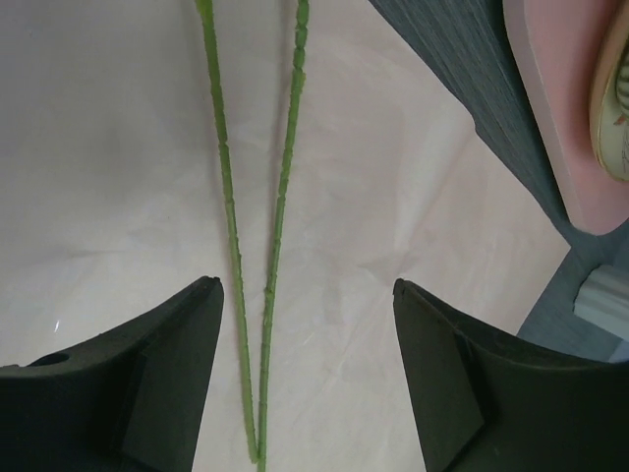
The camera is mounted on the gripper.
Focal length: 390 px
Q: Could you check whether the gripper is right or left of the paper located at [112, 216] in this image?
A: right
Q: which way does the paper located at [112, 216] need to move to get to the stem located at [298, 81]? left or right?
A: right
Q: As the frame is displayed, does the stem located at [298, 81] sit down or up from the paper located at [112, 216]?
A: up
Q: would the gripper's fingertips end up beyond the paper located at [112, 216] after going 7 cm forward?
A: Yes.
